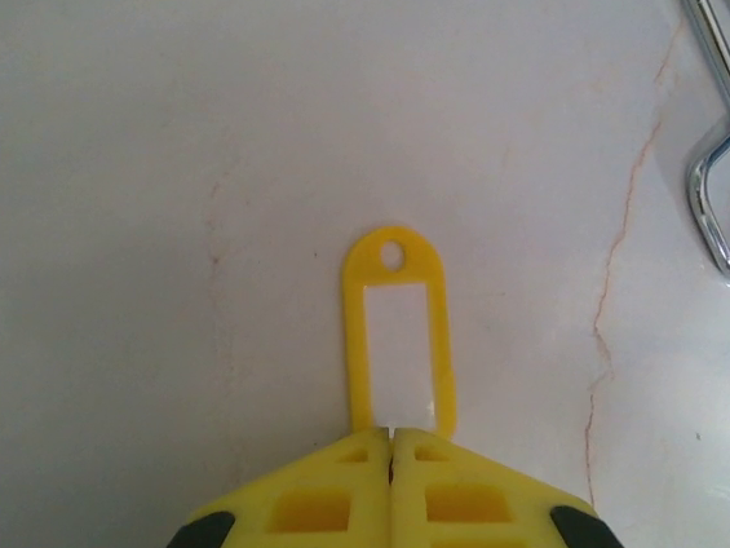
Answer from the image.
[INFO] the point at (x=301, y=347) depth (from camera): 3.6in
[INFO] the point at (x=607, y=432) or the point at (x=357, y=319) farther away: the point at (x=607, y=432)
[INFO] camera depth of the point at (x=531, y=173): 4.5in
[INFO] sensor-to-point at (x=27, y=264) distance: 3.0in
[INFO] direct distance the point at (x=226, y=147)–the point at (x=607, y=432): 4.2in
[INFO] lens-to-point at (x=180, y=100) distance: 3.3in
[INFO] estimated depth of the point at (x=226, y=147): 3.4in
